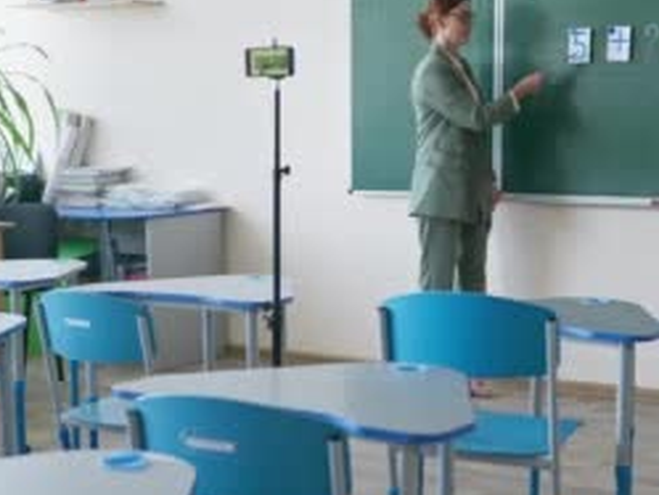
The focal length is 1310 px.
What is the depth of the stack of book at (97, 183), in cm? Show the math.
Edge pixels: (52, 183), (131, 180)
Actual size: about 41.6 cm
Apparent size = sqrt((131 - 52)^2 + (183 - 180)^2) = 79 px
Depth = focal length * actual size / apparent size = 1310 * 41.6 / 79 = 689.8 cm
